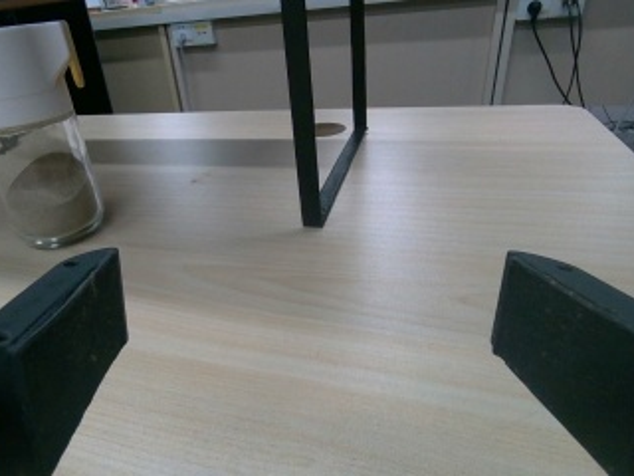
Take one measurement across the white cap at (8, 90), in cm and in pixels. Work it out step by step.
Physical span ≈ 6.0 cm
Opposite edges: (1, 29), (13, 125)
Span in the image = √((13 - 1)² + (125 - 29)²) = 97 px
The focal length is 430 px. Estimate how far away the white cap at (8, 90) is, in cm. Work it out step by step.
Depth = focal length · physical span / span in the image = 430 · 6.0 / 97 = 26.6 cm
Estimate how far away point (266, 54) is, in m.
1.563
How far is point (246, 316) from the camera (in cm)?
25.3
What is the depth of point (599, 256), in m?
0.273
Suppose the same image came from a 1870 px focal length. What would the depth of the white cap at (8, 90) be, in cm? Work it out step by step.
Depth = focal length · physical span / span in the image = 1870 · 6.0 / 97 = 115.7 cm
